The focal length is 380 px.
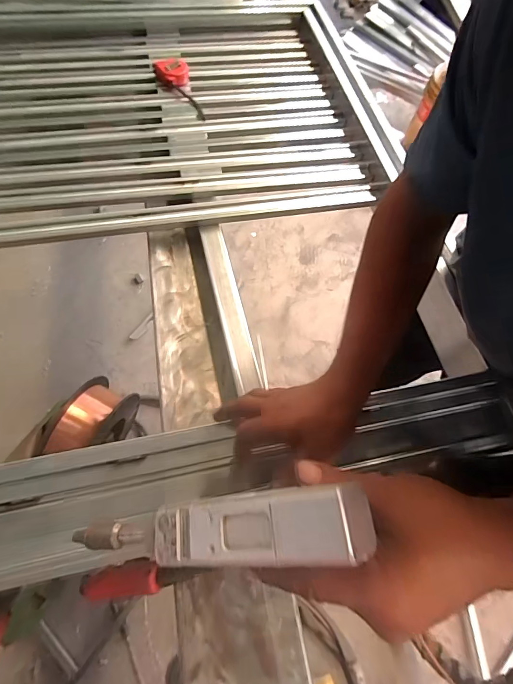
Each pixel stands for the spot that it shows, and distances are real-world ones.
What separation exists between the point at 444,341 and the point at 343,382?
3.605 feet

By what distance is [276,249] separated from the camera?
1.523 m

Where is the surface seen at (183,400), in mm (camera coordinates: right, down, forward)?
(-112, 77, 599)

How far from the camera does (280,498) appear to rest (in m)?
0.231

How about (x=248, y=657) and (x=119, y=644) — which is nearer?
(x=248, y=657)

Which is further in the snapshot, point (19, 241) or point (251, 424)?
point (19, 241)

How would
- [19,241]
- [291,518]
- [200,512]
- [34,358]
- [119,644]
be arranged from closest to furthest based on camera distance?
[291,518]
[200,512]
[19,241]
[119,644]
[34,358]

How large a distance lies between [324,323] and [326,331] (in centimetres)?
3.4

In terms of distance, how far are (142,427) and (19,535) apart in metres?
0.804

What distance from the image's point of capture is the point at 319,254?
5.070ft

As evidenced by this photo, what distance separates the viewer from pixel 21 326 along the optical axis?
133.3 cm

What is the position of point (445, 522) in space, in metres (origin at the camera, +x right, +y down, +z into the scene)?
(0.111, 0.100, 0.250)

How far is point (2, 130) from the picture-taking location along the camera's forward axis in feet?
2.248

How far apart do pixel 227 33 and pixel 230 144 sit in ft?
1.316

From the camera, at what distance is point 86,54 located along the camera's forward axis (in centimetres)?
78.4

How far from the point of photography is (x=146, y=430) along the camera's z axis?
1.271 m

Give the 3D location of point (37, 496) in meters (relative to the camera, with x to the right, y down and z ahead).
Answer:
(-0.258, 0.171, 0.483)

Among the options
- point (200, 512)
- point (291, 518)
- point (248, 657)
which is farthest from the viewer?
point (248, 657)

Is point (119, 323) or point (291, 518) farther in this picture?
point (119, 323)

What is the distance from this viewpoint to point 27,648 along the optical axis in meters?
1.098

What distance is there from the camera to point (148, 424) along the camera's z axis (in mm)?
1279

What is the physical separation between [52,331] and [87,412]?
539mm

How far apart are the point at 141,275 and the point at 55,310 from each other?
325mm
